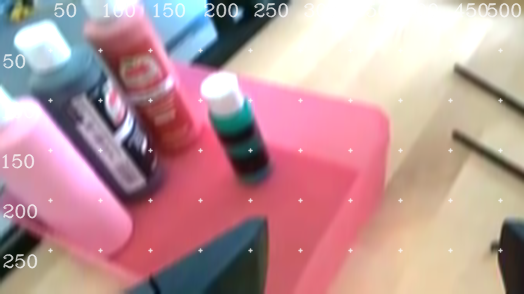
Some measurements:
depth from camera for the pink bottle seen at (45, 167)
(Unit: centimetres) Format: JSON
{"answer_cm": 33.0}
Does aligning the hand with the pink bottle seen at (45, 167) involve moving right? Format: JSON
{"answer": false}
